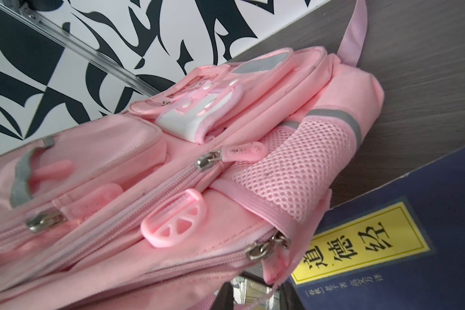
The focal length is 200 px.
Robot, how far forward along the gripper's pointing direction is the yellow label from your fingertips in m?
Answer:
0.075
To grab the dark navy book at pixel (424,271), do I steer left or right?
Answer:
right
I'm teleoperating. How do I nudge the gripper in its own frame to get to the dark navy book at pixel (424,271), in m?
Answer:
right by 0.110; down by 0.031; forward by 0.037
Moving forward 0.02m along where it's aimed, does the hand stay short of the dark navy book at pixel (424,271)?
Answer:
yes
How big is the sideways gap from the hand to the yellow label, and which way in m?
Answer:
right by 0.064
